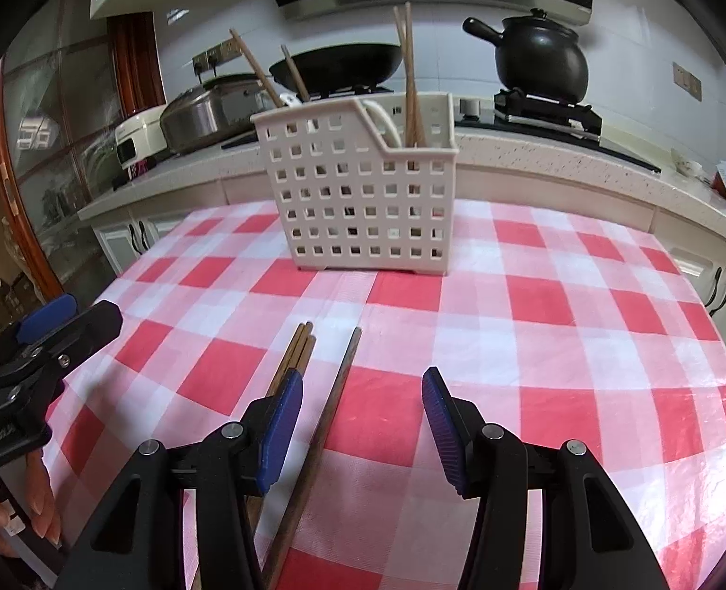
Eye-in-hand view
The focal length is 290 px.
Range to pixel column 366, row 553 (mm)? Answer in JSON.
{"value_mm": 93}
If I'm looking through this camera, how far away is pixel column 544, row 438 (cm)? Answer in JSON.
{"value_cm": 12.3}
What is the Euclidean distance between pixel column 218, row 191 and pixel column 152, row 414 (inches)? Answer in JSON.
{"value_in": 17.2}
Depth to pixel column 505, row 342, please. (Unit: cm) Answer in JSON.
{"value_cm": 18.0}
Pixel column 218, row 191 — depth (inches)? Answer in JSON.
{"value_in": 18.6}
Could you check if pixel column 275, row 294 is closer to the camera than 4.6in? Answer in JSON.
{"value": false}
